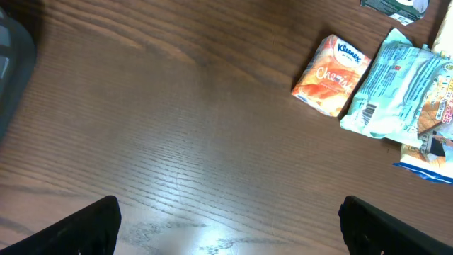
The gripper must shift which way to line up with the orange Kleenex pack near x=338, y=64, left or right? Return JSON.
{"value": "right"}
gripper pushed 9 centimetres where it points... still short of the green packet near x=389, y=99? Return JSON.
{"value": true}
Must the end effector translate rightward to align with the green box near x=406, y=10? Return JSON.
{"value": true}
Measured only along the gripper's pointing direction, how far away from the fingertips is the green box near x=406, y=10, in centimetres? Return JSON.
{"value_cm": 21.0}
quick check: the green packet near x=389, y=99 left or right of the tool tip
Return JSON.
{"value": "right"}
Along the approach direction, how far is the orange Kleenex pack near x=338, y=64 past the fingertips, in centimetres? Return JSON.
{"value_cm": 17.4}
